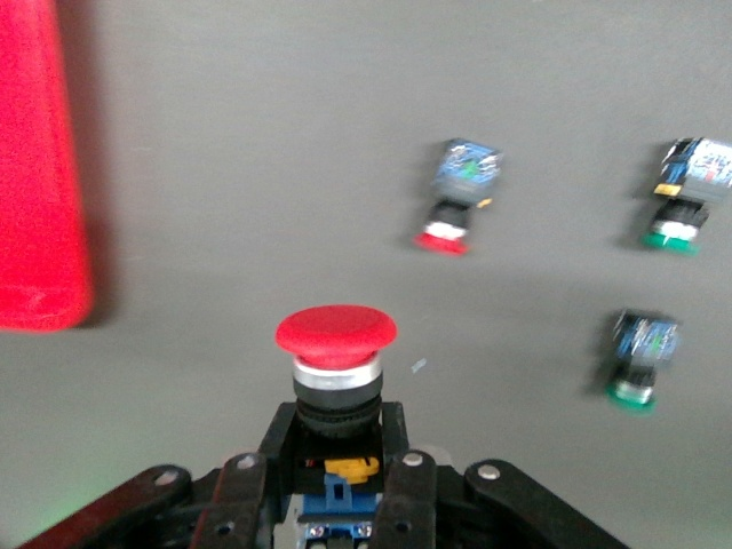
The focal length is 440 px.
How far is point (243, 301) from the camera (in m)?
0.367
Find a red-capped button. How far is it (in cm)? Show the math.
Pixel: (328, 336)
Opposite edges: (276, 337), (395, 337)
Span in the image = 395 − 276 = 119 px
True span ≈ 3.7 cm
Distance from the camera = focal length × true span ÷ span in the image = 440 × 3.7 ÷ 119 = 13.7 cm
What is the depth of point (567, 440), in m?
0.409
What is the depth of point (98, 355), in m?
0.384
